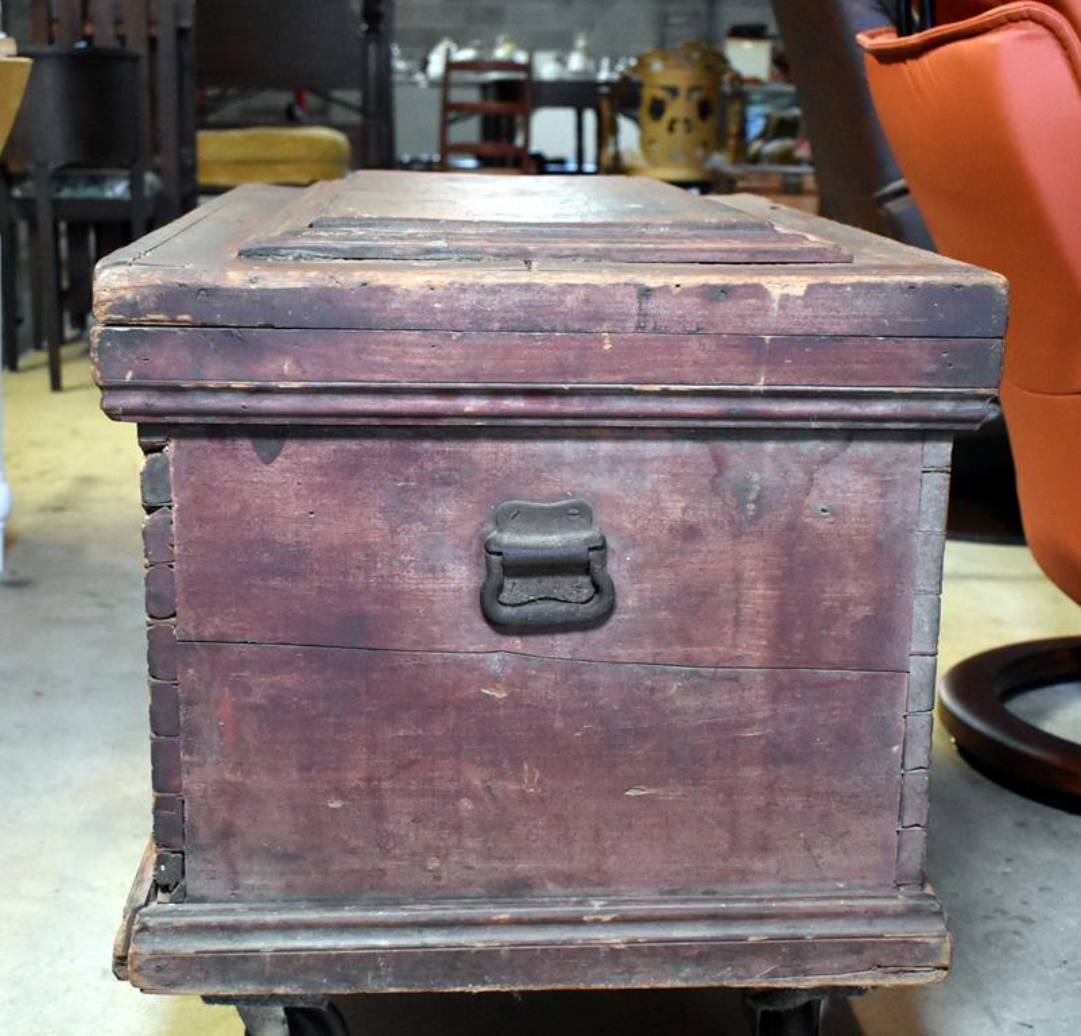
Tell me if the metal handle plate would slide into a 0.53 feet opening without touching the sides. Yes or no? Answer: yes
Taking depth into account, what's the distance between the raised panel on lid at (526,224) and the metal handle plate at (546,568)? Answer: approx. 1.0 feet
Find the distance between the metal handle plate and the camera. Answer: approx. 5.3 feet
